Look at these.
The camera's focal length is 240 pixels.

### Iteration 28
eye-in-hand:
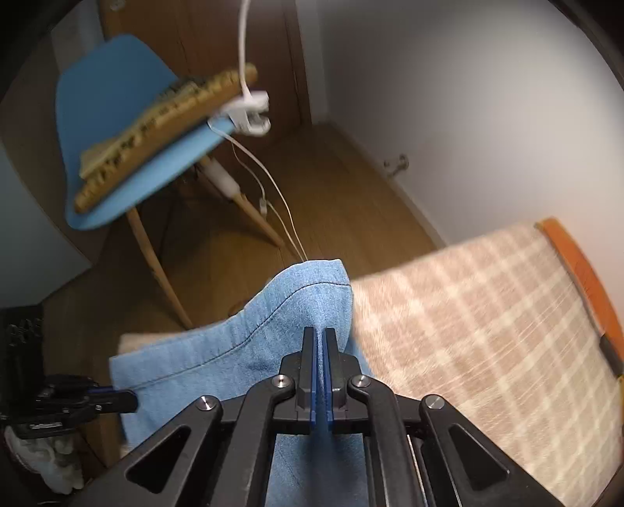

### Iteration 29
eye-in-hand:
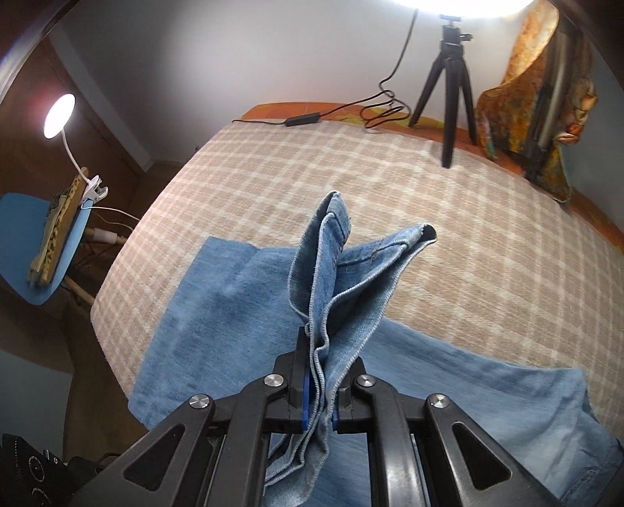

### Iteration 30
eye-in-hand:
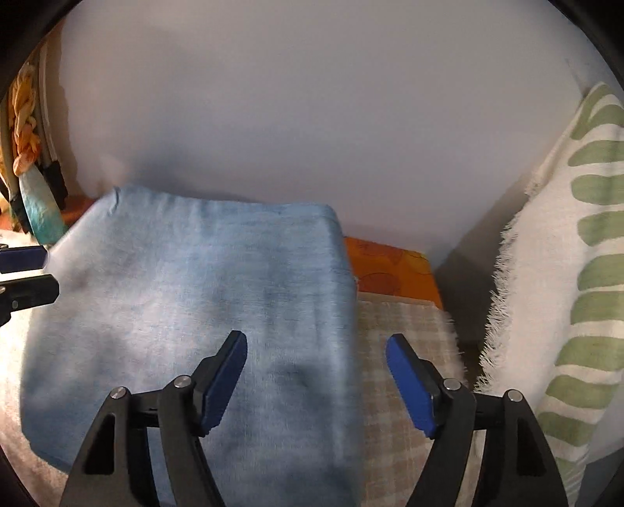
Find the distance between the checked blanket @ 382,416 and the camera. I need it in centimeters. ~21.7 cm
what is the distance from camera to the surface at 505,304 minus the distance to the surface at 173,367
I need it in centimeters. ~8.0 cm
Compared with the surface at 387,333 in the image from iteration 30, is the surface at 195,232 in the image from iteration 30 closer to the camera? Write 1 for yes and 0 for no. 1
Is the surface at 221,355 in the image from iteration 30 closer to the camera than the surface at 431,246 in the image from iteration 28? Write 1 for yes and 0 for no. 1
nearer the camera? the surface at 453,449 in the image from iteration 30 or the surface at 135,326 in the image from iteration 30 the surface at 453,449 in the image from iteration 30
